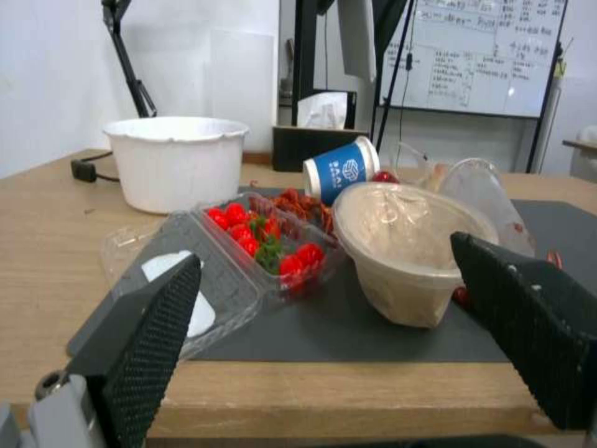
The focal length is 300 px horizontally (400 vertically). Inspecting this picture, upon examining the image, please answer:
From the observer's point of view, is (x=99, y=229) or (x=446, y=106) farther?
(x=446, y=106)

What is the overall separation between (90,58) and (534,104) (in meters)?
3.23

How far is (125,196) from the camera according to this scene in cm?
46.0

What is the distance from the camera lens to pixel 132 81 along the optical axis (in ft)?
2.04

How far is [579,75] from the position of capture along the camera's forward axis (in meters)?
2.57

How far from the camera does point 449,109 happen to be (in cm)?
256.1

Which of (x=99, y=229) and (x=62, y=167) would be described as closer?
(x=99, y=229)

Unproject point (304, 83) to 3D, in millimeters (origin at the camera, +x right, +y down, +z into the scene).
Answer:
(13, -326, 893)

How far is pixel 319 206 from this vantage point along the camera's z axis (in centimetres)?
45.8

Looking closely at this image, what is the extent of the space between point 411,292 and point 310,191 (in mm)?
291

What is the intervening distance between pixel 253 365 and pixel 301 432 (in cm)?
4.9

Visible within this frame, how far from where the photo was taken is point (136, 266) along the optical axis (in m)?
0.32

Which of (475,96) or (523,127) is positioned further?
(523,127)

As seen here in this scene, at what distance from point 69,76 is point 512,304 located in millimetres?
935

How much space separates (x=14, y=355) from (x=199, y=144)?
26.4 cm

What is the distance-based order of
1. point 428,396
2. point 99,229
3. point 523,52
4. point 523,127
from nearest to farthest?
point 428,396, point 99,229, point 523,52, point 523,127

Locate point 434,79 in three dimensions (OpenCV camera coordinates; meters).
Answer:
(1.107, -0.928, 2.478)

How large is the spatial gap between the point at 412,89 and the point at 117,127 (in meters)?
2.46

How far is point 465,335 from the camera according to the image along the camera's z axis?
263mm

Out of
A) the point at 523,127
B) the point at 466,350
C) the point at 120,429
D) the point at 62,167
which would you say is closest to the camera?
the point at 120,429

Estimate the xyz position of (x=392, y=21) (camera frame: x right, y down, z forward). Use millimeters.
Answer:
(380, -647, 1241)

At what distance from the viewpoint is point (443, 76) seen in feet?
8.13

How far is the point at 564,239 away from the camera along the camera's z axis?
44.3 centimetres
